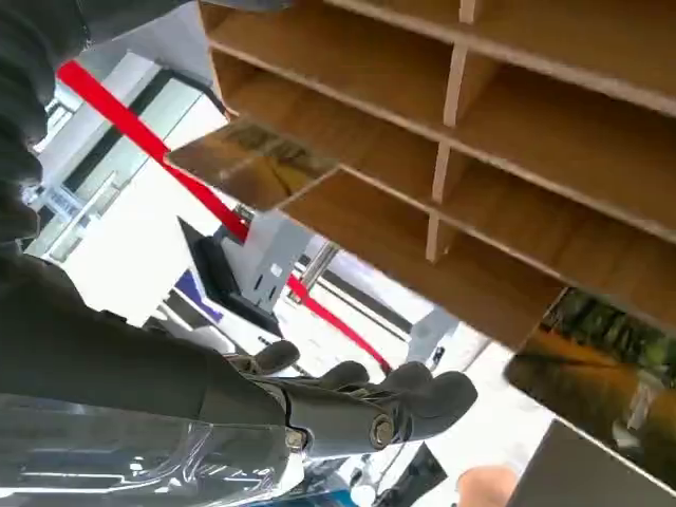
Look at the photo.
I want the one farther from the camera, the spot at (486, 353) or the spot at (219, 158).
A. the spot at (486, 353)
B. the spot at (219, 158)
A
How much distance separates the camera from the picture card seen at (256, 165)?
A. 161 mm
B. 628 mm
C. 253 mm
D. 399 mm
A
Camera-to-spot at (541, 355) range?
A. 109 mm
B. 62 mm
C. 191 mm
A
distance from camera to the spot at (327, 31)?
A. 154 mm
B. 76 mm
A
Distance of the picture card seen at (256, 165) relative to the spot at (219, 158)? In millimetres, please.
15 mm.
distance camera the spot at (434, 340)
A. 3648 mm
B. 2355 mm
A
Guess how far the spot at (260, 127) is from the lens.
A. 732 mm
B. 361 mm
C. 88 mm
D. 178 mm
D
